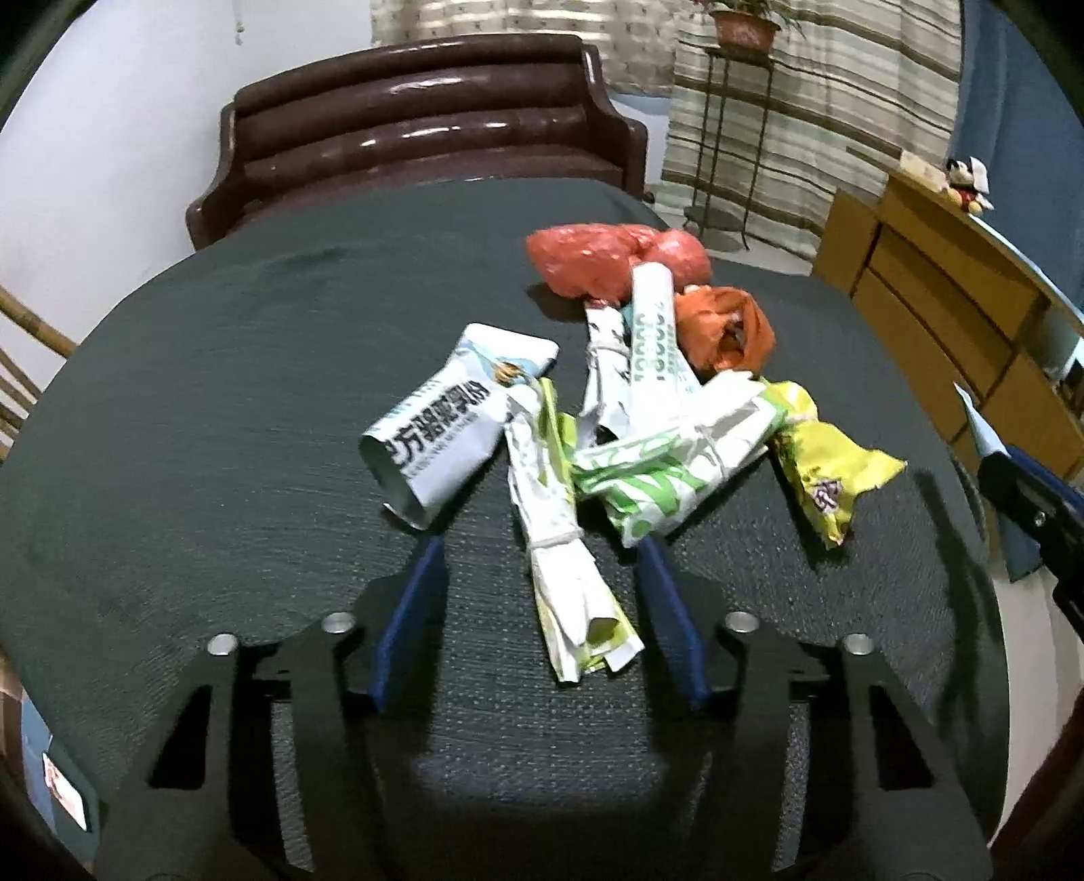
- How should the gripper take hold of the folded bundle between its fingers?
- Close gently around its tied middle.
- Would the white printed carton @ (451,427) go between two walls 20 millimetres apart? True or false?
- False
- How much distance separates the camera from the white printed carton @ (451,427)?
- About 133 millimetres
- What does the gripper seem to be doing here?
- It seems to be reaching in to pick up crumpled wrappers and bags from a pile.
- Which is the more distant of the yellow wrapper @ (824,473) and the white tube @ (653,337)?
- The white tube
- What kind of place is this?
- It looks like a room in a home, with a shiny dark red sofa and striped curtains in the background.
